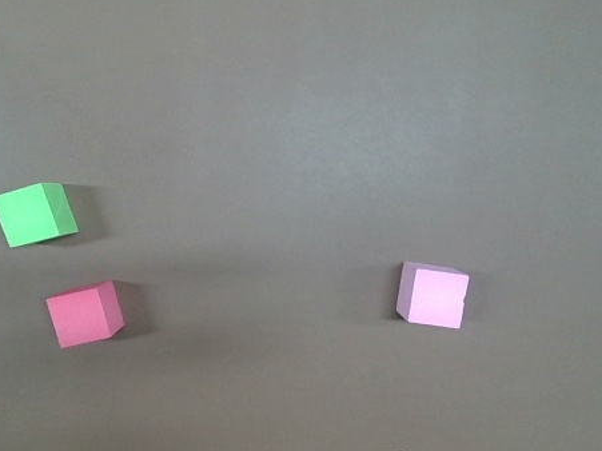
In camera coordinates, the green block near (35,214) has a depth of 0.562 metres.
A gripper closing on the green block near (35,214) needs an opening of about 0.077 metres.
